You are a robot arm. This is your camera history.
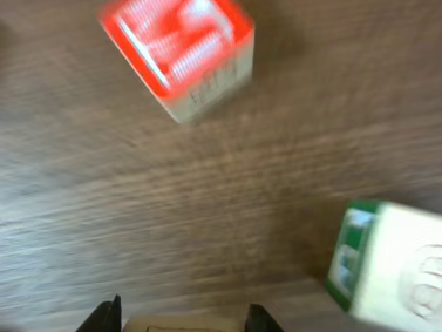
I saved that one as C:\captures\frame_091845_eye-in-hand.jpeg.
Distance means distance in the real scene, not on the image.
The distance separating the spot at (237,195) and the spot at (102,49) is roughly 69 millimeters.
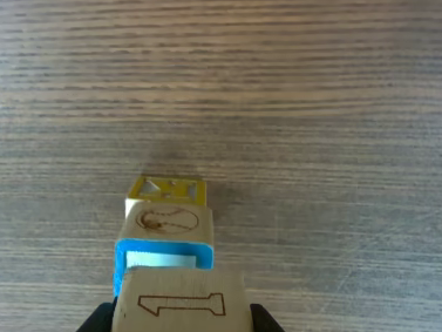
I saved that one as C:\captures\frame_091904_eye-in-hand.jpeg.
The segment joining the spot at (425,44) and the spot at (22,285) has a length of 209 millimeters.
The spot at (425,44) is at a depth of 158 millimeters.
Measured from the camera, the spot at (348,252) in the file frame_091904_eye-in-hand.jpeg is 181 millimeters away.
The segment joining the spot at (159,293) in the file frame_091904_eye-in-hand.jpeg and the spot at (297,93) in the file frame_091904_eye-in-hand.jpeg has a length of 107 millimeters.
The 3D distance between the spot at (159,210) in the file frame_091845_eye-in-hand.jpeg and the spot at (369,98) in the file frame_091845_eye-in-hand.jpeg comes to 77 millimeters.
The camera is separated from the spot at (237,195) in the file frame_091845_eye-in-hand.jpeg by 126 millimeters.
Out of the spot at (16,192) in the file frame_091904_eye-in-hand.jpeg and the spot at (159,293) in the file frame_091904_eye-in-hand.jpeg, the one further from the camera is the spot at (16,192) in the file frame_091904_eye-in-hand.jpeg.
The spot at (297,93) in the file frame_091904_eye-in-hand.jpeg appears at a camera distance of 160 millimeters.
